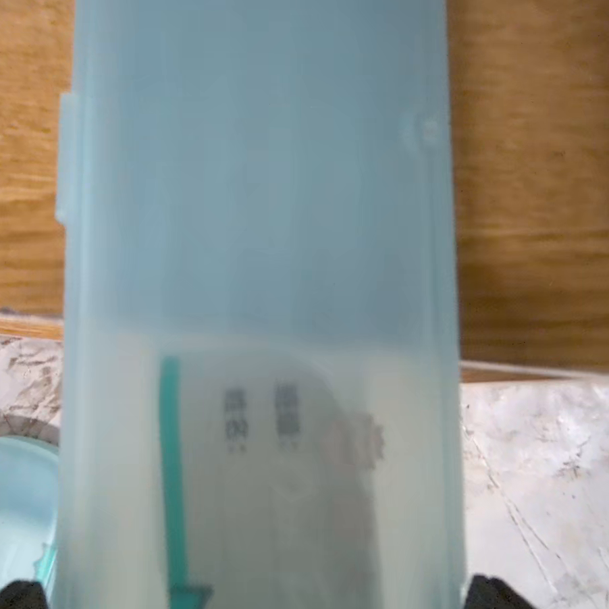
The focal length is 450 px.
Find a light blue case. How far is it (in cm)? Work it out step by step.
Pixel: (257, 599)
Opposite edges: (65, 350), (457, 350)
Size in the image = 457 - 65 = 392 px
Actual size ≈ 7.5 cm
Distance from the camera = focal length · actual size / size in the image = 450 · 7.5 / 392 = 8.6 cm
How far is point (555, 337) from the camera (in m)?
0.097
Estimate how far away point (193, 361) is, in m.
0.085
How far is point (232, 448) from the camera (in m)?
0.083
